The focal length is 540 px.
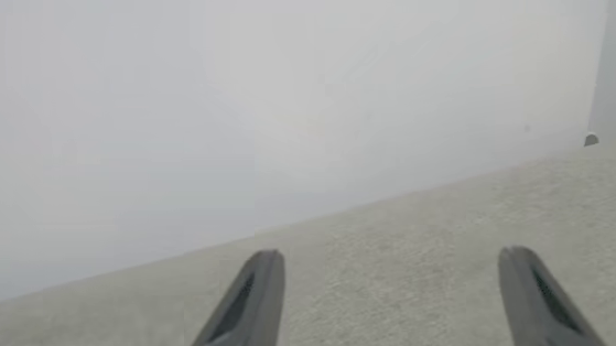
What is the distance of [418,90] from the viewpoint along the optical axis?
55.1 cm

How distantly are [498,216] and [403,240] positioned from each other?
6.2 cm

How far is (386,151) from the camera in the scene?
56.2cm

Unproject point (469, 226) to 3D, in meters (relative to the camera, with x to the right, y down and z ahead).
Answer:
(0.092, 0.031, 0.300)

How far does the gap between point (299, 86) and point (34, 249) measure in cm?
25.4

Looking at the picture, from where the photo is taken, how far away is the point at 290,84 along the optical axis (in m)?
0.498

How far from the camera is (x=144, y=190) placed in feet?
1.582

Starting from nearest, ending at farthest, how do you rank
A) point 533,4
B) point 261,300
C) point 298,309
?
point 261,300
point 298,309
point 533,4

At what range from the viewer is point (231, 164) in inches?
19.81

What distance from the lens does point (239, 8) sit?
455 mm

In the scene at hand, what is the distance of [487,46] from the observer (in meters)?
0.566

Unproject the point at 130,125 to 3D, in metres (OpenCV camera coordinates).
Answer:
(-0.139, -0.038, 0.459)

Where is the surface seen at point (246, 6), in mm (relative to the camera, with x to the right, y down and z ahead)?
(-49, -137, 457)

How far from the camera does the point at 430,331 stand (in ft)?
0.726

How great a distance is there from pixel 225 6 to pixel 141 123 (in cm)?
11.7

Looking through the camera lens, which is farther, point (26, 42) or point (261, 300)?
point (26, 42)

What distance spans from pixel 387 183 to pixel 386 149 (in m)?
0.039

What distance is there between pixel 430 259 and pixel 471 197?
0.261 feet

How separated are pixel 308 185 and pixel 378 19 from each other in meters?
0.173

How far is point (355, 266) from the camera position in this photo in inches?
10.85

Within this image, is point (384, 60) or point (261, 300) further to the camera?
point (384, 60)

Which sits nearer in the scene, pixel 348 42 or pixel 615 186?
pixel 615 186

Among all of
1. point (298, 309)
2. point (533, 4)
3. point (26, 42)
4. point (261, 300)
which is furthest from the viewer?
point (533, 4)
